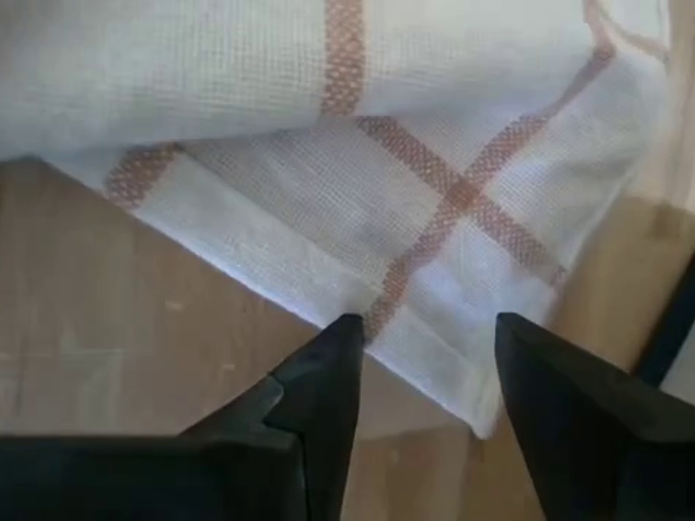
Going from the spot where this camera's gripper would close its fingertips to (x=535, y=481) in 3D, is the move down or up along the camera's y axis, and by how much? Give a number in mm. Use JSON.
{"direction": "down", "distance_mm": 22}

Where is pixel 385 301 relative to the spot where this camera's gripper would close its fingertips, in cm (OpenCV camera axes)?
(-1.0, -0.9, 1.0)

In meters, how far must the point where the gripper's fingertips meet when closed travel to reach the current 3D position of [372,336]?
0.016

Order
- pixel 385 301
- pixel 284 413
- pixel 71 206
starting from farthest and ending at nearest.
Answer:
pixel 385 301
pixel 71 206
pixel 284 413

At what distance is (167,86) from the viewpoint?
0.085 meters

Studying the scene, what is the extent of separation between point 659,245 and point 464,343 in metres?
0.091

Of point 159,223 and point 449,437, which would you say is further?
point 449,437

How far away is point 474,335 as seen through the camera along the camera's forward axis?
129mm

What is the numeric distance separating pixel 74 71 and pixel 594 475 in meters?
0.103

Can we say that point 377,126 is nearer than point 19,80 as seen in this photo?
No

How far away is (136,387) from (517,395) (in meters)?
0.077

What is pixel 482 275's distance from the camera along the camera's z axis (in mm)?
126

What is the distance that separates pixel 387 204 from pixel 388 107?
0.074 ft

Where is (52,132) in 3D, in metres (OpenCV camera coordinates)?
(-0.050, -0.022, 0.083)

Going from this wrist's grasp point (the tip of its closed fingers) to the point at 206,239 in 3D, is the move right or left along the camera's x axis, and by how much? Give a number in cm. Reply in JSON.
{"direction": "left", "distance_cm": 4.8}

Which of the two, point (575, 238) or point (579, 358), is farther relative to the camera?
point (575, 238)

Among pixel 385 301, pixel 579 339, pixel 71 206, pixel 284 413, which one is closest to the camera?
pixel 284 413

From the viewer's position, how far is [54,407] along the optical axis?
0.094 m

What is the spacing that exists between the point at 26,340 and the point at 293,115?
0.065 meters

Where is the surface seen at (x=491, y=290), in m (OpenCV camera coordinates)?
(0.040, 0.008, 0.128)

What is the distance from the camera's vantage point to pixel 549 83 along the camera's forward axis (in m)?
0.119

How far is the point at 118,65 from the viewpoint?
0.271 ft

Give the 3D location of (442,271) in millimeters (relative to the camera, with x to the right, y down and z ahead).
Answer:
(25, 3, 122)

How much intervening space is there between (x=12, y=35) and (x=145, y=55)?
0.020 meters

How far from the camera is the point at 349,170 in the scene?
4.29 inches

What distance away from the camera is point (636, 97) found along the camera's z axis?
0.130 metres

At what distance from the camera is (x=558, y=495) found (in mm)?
74
